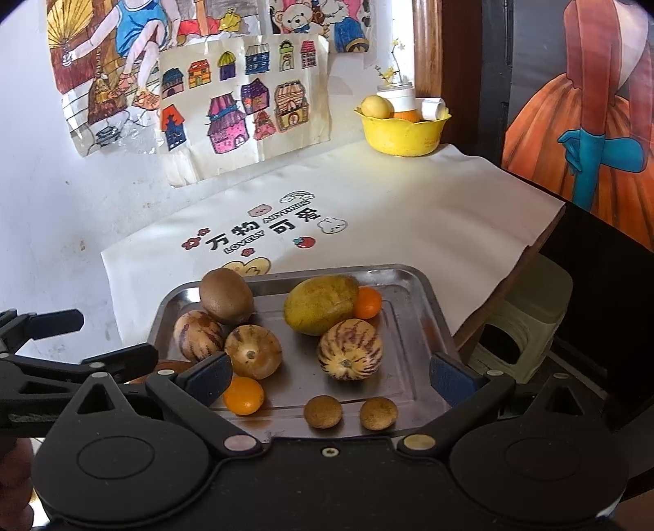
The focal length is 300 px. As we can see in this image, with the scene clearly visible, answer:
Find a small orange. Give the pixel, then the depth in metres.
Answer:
(368, 302), 0.293 metres

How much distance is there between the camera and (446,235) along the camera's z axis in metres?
0.41

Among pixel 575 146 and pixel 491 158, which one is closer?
pixel 575 146

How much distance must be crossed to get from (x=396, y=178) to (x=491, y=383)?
0.53 metres

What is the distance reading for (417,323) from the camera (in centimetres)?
29.7

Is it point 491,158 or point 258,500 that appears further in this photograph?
point 491,158

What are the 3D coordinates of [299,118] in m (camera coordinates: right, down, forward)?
(-0.065, -0.341, 0.574)

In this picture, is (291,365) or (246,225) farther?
(246,225)

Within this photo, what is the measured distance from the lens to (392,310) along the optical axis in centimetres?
31.2

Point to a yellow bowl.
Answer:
(403, 131)

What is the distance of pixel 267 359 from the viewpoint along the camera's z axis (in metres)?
0.25

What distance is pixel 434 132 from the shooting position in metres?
0.56

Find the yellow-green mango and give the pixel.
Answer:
(321, 304)

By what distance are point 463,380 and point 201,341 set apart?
0.23 meters

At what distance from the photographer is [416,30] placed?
52.0 centimetres

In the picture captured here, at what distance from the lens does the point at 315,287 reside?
0.27m

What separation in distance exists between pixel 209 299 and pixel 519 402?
27.6cm

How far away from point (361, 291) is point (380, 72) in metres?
0.58

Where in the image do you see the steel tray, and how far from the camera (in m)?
[425,311], 0.297 m

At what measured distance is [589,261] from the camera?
0.66 m

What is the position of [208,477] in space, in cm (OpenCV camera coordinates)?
(-2.2, 3.6, 4.5)

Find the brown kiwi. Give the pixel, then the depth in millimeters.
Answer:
(226, 301), 284 millimeters
